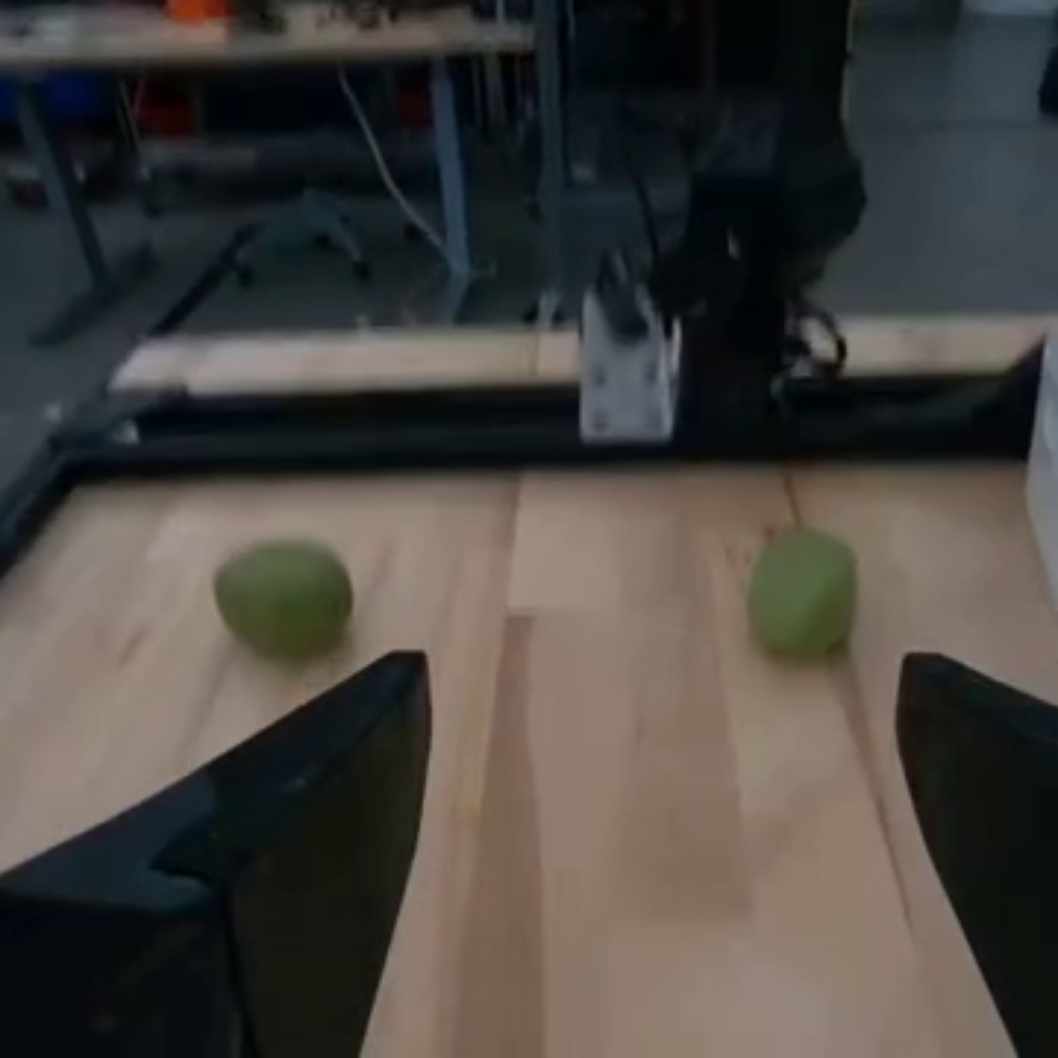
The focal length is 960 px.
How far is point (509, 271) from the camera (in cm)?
288.8
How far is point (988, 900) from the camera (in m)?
0.088
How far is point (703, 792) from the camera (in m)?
0.341
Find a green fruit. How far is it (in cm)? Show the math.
Location: (283, 586)
Opposite edges: (216, 601), (351, 601)
Size in pixels = 351 - 216 = 135 px
Physical size ~ 5.4 cm
Depth = focal length * physical size / size in pixels = 960 * 5.4 / 135 = 38.4 cm
